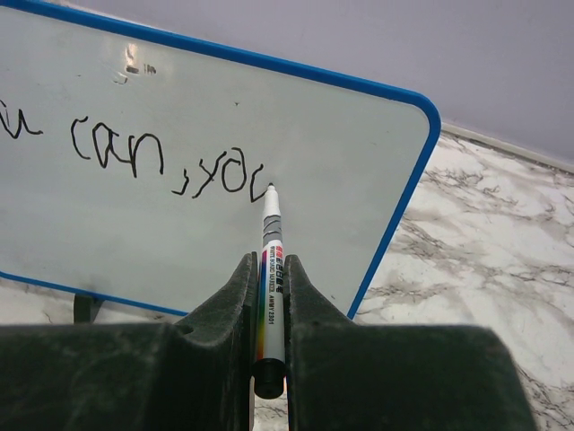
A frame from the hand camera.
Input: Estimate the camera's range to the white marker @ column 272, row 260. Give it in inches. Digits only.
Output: 5.6
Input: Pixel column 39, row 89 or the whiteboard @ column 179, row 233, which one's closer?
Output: pixel column 39, row 89
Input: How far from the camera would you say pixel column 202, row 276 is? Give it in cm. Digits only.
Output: 26.4
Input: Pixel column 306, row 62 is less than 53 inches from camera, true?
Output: Yes.
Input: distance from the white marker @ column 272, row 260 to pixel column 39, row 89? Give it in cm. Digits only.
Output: 17.0
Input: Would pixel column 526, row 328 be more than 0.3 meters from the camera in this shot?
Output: Yes.
